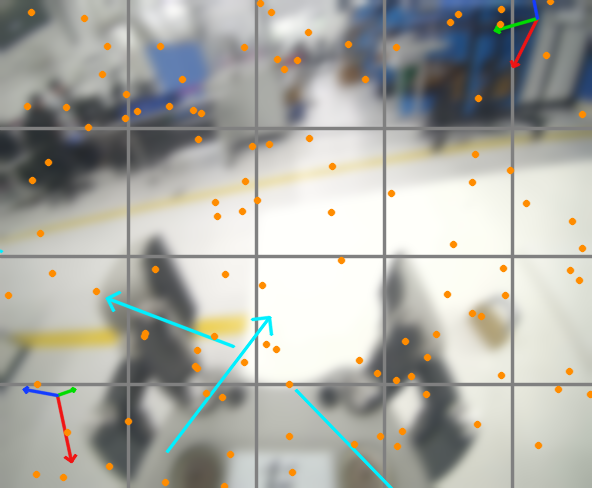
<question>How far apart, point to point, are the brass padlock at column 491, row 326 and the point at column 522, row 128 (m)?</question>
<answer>3.04</answer>
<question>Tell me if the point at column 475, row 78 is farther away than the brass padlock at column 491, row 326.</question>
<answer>yes</answer>
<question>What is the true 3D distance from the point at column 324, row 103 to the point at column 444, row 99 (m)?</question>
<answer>2.53</answer>
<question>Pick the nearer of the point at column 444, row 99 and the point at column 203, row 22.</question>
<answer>point at column 444, row 99</answer>
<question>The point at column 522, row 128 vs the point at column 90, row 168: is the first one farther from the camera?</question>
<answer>no</answer>
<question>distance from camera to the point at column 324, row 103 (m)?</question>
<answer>3.91</answer>
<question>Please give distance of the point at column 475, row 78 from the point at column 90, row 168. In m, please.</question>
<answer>5.95</answer>
